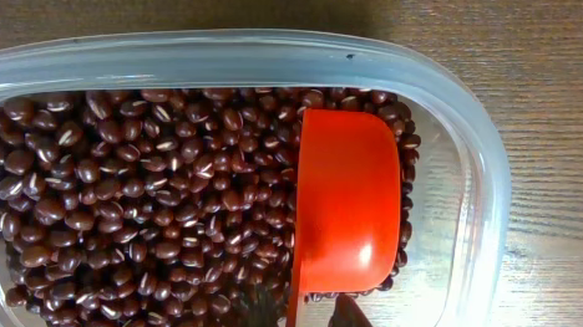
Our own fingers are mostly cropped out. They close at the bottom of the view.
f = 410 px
Operator: How far left or right should I steer the arm to line up with the scoop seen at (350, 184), in inches?
Robot: right: 0.4 inches
Operator: In the picture from the camera on the wrist, what's the up/down difference between the scoop and the gripper's direction line, in inches?
Robot: up: 0.8 inches
Operator: If the end effector travels 0.6 inches straight along where it's pointed, does it stop short of the scoop? (Y/N)
Robot: Y
